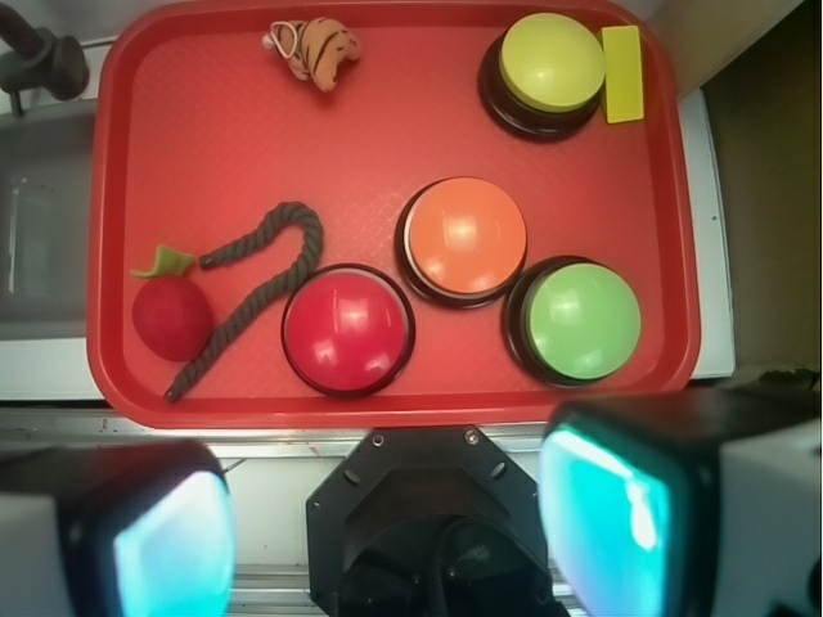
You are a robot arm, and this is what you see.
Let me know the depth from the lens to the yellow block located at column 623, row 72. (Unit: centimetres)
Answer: That's 29 centimetres.
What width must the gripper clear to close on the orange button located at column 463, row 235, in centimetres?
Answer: I'd say 8 centimetres.
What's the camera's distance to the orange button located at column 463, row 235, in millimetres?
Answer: About 256 millimetres.
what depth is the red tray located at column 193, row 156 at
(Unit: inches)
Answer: Approximately 11 inches.
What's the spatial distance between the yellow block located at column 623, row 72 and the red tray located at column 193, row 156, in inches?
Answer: Close to 12 inches.
